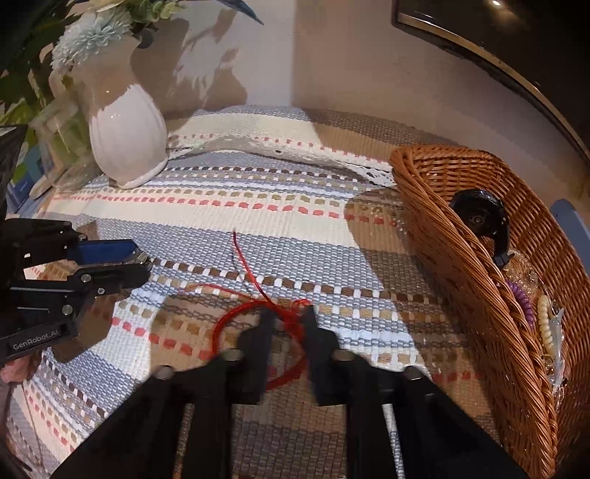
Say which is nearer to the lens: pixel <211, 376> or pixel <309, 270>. pixel <211, 376>
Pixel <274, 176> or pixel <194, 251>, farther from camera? pixel <274, 176>
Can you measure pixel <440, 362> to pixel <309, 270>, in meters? 0.11
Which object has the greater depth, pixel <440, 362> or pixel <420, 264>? pixel <420, 264>
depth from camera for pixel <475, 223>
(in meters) 0.14
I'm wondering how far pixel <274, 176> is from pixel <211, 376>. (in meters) 0.19
